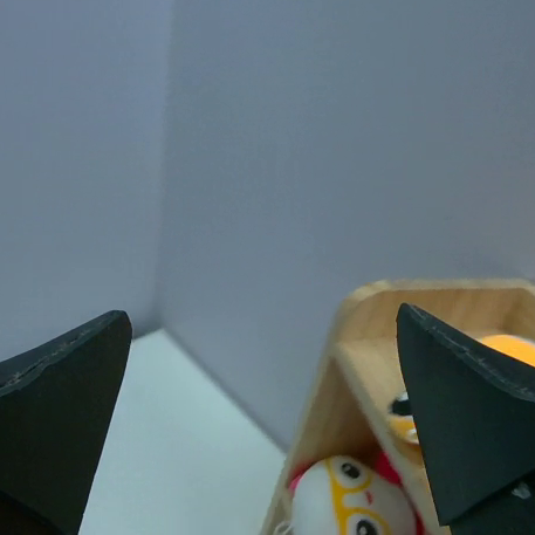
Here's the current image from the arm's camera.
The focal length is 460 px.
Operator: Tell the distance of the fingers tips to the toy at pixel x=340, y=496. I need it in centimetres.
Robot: ~33.6 cm.
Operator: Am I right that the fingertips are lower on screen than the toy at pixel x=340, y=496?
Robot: No.
